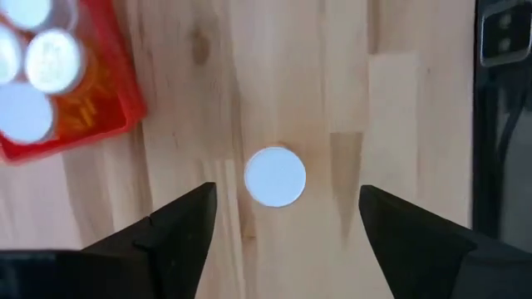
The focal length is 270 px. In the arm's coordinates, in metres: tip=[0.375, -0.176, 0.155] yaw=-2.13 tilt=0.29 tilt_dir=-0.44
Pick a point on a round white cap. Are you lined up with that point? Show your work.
Round white cap: at (274, 173)
Where the gripper would land: (286, 171)
Error right in the picture ~ -0.008 m
Error up in the picture ~ -0.002 m
Picture right, in the arm's axes = (cos(yaw), sin(yaw)) = (cos(-2.13), sin(-2.13)) = (-0.531, -0.848)
Picture up, in the arm's axes = (-sin(yaw), cos(yaw)) = (0.848, -0.531)
Move = error right * picture right + error up * picture up = -0.008 * (-0.531, -0.848) + (-0.002) * (0.848, -0.531) = (0.003, 0.008) m
New position = tip + move = (0.375, -0.176) + (0.003, 0.008) = (0.378, -0.168) m
Distance to move = sqrt(0.003**2 + 0.008**2) = 0.009 m
Lined up (within 0.02 m)? 0.009 < 0.02, so yes
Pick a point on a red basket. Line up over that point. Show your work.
Red basket: at (119, 115)
Where the gripper would land: (286, 171)
Error right in the picture ~ -0.133 m
Error up in the picture ~ 0.042 m
Picture right, in the arm's axes = (cos(yaw), sin(yaw)) = (cos(-2.13), sin(-2.13)) = (-0.531, -0.848)
Picture up, in the arm's axes = (-sin(yaw), cos(yaw)) = (0.848, -0.531)
Move = error right * picture right + error up * picture up = -0.133 * (-0.531, -0.848) + 0.042 * (0.848, -0.531) = (0.106, 0.090) m
New position = tip + move = (0.375, -0.176) + (0.106, 0.090) = (0.481, -0.086) m
Distance to move = sqrt(0.106**2 + 0.090**2) = 0.139 m
Already lined up (within 0.02 m)? 0.139 >= 0.02, so no
